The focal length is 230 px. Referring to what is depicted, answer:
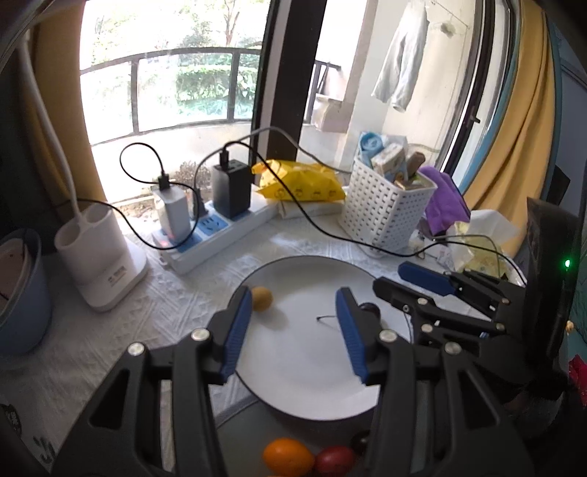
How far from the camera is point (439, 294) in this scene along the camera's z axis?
6.32 inches

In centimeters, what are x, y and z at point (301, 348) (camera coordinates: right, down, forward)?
(0.9, 10.3, 19.2)

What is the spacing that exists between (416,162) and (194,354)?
0.311 meters

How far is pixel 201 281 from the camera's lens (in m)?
0.239

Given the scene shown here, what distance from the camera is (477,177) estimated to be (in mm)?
718

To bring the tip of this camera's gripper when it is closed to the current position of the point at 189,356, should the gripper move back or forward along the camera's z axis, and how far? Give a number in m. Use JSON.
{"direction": "back", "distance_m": 0.067}

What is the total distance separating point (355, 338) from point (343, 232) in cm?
27.3

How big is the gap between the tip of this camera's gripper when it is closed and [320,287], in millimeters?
121

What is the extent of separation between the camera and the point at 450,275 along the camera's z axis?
0.158 m

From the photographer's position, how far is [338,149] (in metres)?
2.091

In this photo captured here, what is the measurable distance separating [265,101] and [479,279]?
0.379 meters

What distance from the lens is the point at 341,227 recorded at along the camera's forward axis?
0.351m

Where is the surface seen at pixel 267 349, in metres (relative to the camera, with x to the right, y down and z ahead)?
(-0.022, 0.102, 0.186)

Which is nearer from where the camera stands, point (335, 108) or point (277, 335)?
point (277, 335)

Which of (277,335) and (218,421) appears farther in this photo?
(277,335)

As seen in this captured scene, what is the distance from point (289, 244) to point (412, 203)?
0.567 ft

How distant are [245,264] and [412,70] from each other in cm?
134.9

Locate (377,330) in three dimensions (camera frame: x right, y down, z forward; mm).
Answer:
(34, 37, 80)

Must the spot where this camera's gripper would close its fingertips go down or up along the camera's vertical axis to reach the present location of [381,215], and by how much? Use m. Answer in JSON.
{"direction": "up", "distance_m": 0.062}

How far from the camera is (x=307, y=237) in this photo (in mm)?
320

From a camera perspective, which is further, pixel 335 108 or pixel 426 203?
pixel 335 108

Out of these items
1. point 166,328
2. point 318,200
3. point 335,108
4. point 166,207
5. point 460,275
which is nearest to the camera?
point 460,275

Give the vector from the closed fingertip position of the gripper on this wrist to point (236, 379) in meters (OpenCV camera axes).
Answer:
(-0.049, 0.090, 0.035)

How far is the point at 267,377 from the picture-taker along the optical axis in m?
0.160

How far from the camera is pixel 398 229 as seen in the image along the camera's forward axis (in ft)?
0.923

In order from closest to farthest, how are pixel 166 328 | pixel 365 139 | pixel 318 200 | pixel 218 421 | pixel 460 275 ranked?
1. pixel 218 421
2. pixel 460 275
3. pixel 166 328
4. pixel 365 139
5. pixel 318 200

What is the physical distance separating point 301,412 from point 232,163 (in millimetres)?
277
